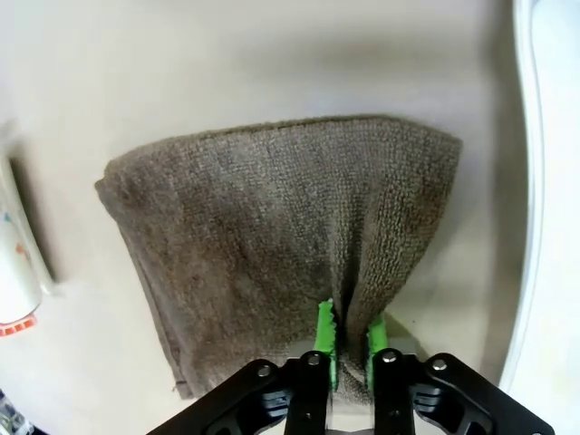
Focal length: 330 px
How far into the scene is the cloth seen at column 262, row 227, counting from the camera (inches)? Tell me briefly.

Measured from the camera, the cloth seen at column 262, row 227 is 5.6 in away.

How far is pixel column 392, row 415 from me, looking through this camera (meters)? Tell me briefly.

From the viewpoint of this photo, pixel column 392, row 415 is 0.074 m away.

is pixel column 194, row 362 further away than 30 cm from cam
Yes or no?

no

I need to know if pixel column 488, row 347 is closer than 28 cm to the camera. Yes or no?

yes

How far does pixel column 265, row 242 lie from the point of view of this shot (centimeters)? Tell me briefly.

Pixel column 265, row 242 sits 14.3 cm from the camera.

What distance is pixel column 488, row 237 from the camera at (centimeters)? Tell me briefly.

Relative to the camera, pixel column 488, row 237 sits at a depth of 12.6 cm.

